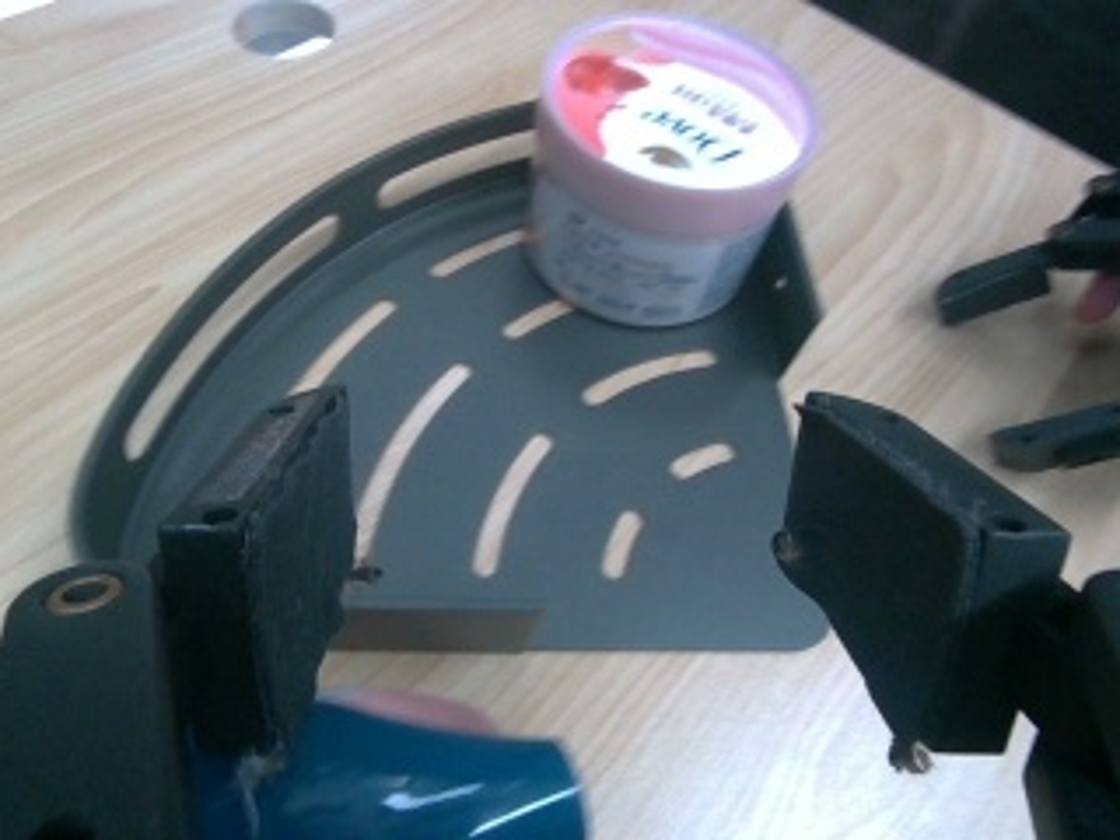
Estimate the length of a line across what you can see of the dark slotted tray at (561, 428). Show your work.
Real size ~ 22.1 cm
Opposite edges: (131, 378), (775, 378)
Size in the image = 775 - 131 = 644 px
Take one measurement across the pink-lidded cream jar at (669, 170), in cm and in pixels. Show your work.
Real size ~ 8.4 cm
Opposite edges: (537, 162), (792, 178)
Size in the image = sqrt((792 - 537)**2 + (178 - 162)**2) = 256 px
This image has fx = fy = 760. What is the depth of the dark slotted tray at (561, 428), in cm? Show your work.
Depth = focal length * real size / size in the image = 760 * 22.1 / 644 = 26.1 cm
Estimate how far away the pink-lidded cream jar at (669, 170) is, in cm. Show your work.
Depth = focal length * real size / size in the image = 760 * 8.4 / 256 = 24.9 cm
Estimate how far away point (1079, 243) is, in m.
0.277
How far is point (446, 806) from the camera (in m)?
0.078
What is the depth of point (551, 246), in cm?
28.3
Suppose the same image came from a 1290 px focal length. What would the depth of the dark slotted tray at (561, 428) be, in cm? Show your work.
Depth = focal length * real size / size in the image = 1290 * 22.1 / 644 = 44.3 cm
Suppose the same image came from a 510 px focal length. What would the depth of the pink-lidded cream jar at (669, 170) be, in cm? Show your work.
Depth = focal length * real size / size in the image = 510 * 8.4 / 256 = 16.7 cm
